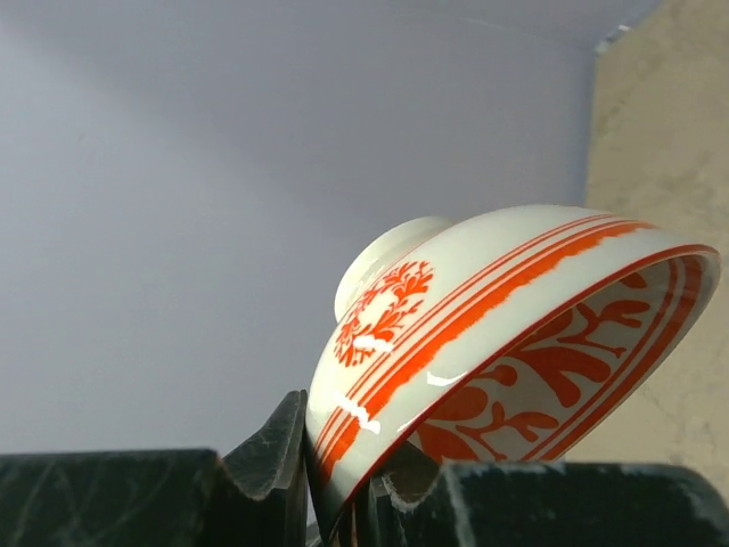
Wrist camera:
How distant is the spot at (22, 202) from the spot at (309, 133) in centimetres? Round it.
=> 38 cm
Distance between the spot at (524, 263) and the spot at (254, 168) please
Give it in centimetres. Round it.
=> 61 cm
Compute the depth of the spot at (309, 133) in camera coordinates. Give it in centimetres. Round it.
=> 67 cm
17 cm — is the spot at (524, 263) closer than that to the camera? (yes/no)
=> yes
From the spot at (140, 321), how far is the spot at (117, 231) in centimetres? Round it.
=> 12 cm
